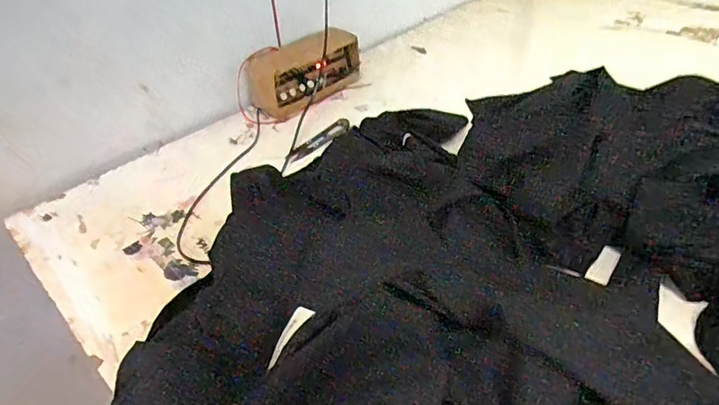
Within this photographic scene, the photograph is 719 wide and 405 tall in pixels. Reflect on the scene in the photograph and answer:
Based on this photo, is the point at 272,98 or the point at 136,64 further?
the point at 272,98

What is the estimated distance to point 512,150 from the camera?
1.800ft

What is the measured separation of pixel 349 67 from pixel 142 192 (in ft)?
1.251

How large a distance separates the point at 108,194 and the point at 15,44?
0.207 meters

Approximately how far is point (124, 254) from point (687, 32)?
992 mm

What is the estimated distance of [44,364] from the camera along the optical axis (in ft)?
2.369

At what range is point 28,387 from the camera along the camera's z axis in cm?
71.4

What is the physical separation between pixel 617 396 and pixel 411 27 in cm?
76.9

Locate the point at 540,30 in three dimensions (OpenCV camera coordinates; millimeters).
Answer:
(348, -331, 935)

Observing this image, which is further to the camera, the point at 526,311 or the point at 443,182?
the point at 443,182

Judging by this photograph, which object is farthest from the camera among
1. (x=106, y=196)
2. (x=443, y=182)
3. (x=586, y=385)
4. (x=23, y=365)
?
(x=23, y=365)

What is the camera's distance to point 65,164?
2.183 feet

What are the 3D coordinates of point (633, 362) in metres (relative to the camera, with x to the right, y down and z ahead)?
(0.236, 0.138, 0.419)

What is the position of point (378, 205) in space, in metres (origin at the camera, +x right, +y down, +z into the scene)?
(0.019, 0.003, 0.472)

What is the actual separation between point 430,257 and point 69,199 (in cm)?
45.6

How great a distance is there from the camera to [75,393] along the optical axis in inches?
30.91

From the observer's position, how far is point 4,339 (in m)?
0.653

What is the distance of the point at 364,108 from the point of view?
2.464 feet

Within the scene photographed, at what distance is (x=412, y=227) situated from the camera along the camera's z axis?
0.467m

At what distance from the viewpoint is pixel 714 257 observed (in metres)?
0.441

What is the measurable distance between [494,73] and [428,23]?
0.233 meters

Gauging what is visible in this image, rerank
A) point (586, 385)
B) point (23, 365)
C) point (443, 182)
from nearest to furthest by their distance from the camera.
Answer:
point (586, 385), point (443, 182), point (23, 365)
